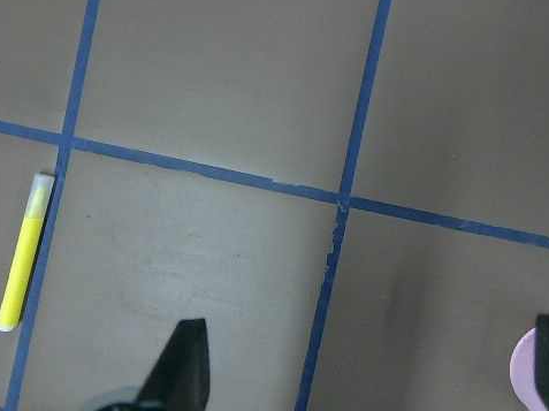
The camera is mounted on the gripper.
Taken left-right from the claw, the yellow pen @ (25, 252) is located 10.4 in to the left.
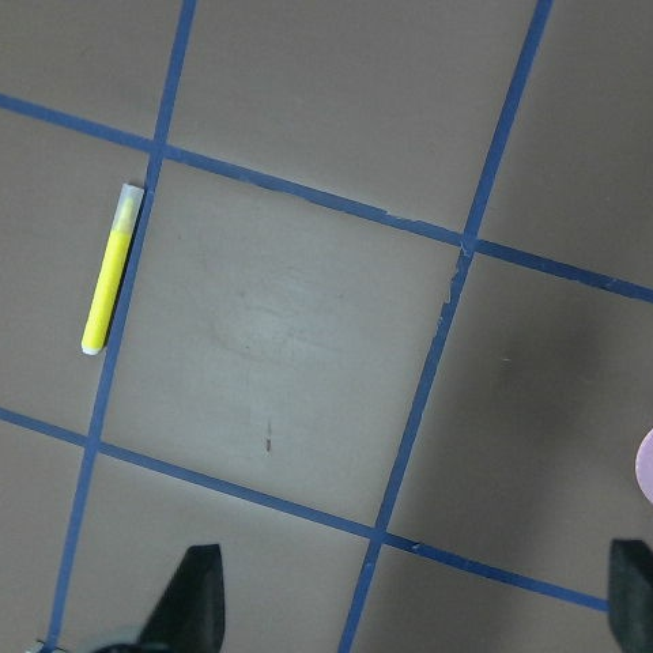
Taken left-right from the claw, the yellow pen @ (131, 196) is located 7.4 in to the left.
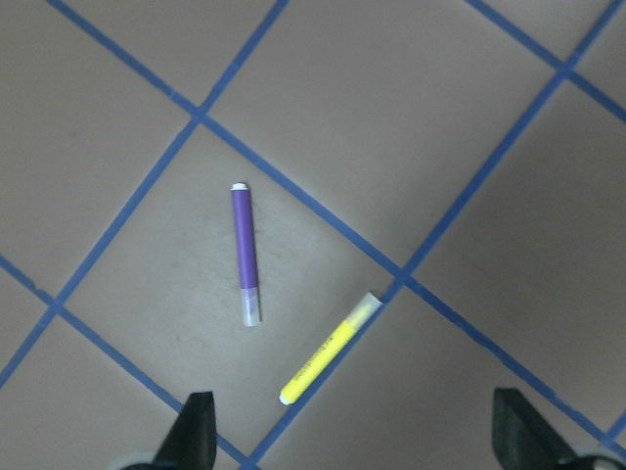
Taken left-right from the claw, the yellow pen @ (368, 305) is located 1.3 in to the right.
